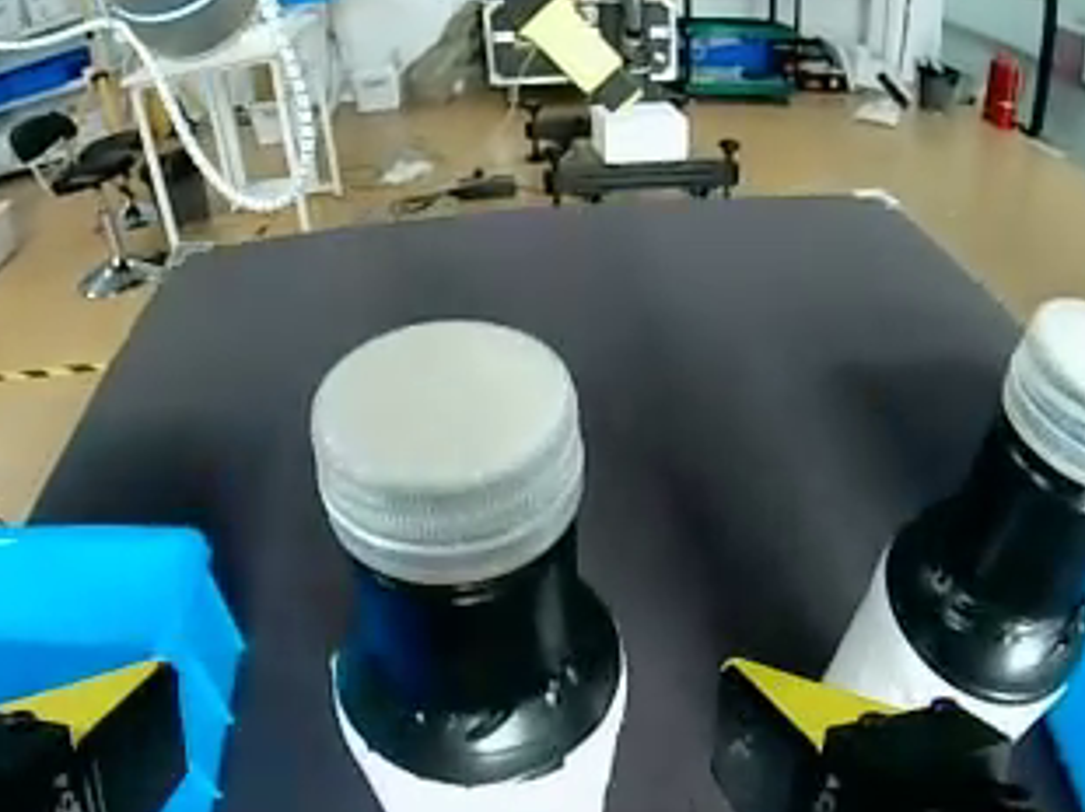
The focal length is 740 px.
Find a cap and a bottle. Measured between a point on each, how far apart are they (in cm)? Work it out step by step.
Cap: pixel (446, 439), depth ≈ 9.7 cm
Bottle: pixel (477, 663), depth ≈ 11.4 cm
Gap across the image ≈ 3.6 cm
Depth gap = 11.4 - 9.7 = 1.7 cm
Straight-line distance = √(gap across the image² + depth gap²) = √(3.6² + 1.7²) = 4.0 cm
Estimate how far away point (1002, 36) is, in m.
3.083
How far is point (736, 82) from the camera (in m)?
3.385
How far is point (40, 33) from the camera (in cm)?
307.6
